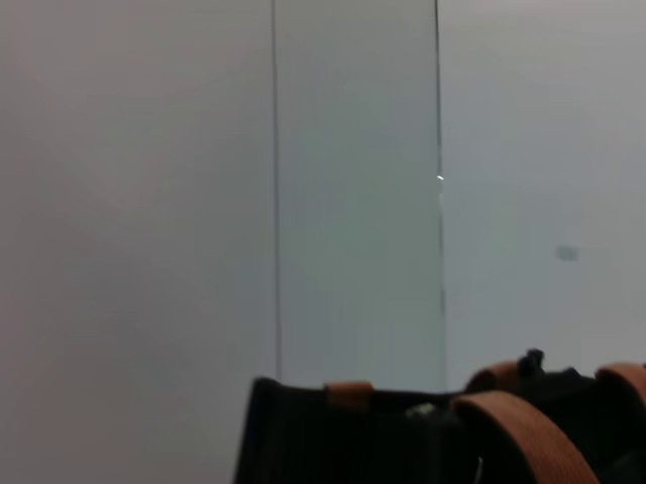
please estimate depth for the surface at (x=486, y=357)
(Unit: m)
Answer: 0.968m.
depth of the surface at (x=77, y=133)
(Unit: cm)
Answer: 56.3cm.
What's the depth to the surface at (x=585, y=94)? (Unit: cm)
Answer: 90.4cm.
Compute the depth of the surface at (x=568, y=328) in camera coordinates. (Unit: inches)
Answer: 35.9in.
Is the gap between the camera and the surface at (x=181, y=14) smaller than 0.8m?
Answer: Yes.
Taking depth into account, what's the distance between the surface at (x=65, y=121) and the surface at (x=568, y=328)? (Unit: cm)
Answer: 73.2cm.
